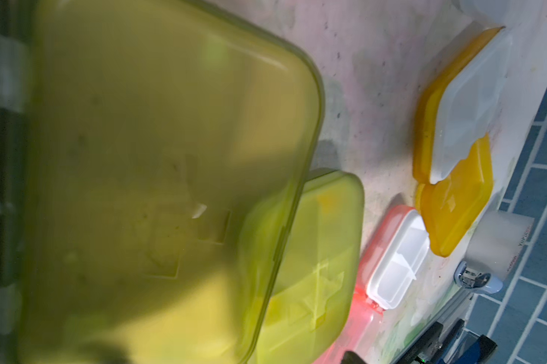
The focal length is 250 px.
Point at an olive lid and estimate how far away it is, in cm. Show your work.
Pixel: (158, 130)
Edge pixels: (26, 177), (301, 194)
Size in the image = √((301 − 26)² + (194 − 177)²) = 276 px
Actual size ≈ 8.5 cm
Distance from the camera = focal length × actual size ÷ size in the image = 250 × 8.5 ÷ 276 = 7.7 cm
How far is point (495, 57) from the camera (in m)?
0.17
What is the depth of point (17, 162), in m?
0.06
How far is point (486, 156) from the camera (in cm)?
22.2
